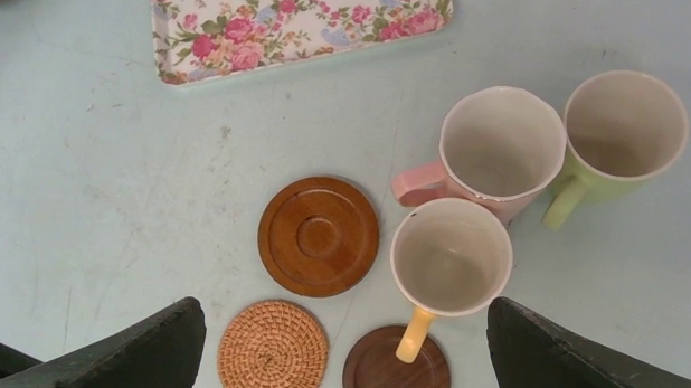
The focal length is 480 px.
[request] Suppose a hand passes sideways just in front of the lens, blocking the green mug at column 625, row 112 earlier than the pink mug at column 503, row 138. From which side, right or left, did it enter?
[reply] right
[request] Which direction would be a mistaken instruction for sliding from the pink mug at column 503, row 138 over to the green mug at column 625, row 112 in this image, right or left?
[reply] left
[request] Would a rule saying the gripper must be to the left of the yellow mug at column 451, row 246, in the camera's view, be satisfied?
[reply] yes
